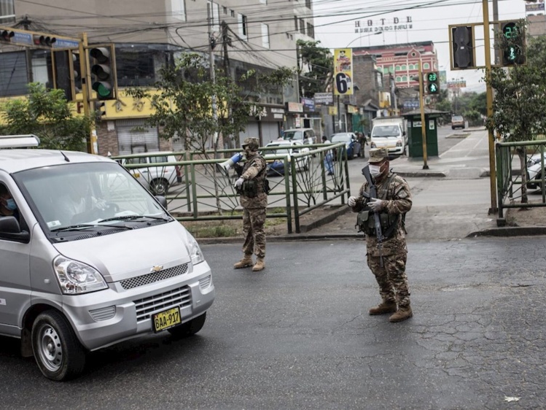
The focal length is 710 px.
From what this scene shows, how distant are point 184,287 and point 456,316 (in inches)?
104

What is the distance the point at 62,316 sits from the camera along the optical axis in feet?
19.2

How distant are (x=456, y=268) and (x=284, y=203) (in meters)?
9.16

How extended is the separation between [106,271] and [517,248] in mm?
6615

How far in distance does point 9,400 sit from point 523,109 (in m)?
10.3

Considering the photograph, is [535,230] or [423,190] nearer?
[535,230]

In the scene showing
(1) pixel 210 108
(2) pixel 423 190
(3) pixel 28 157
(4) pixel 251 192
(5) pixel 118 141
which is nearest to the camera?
(3) pixel 28 157

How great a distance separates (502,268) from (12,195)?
587 centimetres

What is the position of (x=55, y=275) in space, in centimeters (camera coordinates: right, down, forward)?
(-175, 57, 577)

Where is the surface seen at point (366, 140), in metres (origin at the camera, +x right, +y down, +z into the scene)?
(6.30, -4.36, 48.00)

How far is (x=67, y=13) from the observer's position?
1386 inches

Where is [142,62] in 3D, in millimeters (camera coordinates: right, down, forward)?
(-6372, -6961, 34821)

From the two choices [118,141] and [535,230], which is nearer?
[535,230]

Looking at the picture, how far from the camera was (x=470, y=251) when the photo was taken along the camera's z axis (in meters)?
10.3

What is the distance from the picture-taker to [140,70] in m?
34.8

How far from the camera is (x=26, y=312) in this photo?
604cm

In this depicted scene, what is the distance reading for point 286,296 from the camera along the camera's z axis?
8272 mm

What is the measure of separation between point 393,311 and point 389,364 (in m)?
1.54

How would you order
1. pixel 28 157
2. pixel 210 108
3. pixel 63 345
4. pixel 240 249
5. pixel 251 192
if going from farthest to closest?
pixel 210 108, pixel 240 249, pixel 251 192, pixel 28 157, pixel 63 345

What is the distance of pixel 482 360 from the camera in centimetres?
560

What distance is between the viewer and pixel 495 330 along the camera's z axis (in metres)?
6.35

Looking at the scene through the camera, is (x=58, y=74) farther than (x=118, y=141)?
No

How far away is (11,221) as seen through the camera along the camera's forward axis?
233 inches
